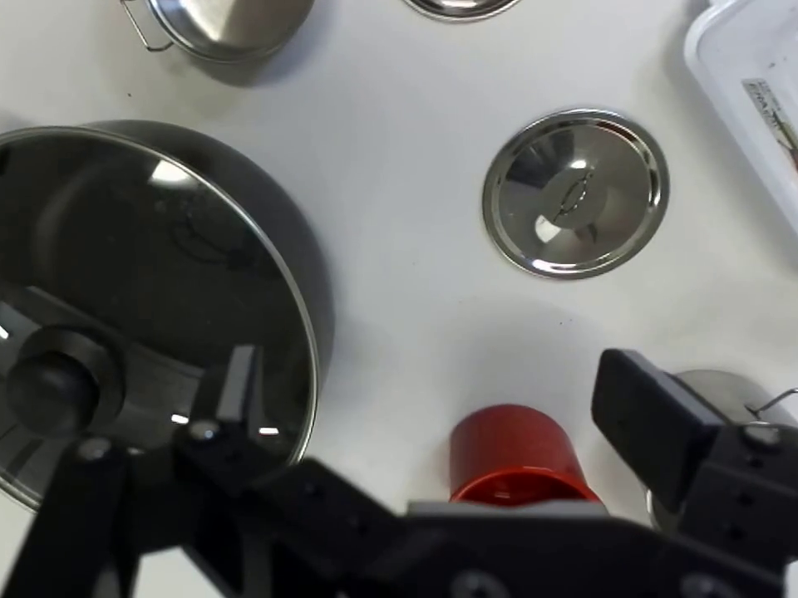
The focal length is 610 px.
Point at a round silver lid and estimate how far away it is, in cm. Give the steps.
Pixel: (578, 175)
Opposite edges: (575, 110), (575, 278)
Size in the image = 278 − 110 = 168 px
Real size ≈ 9.9 cm
Distance from the camera = focal length × real size / size in the image = 610 × 9.9 / 168 = 35.9 cm
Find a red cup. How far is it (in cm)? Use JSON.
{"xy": [515, 466], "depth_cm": 33.7}
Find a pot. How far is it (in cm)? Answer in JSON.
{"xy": [109, 256], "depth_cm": 42.4}
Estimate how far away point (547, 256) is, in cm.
37.4
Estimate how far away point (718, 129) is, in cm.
33.3
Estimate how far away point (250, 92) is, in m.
0.379
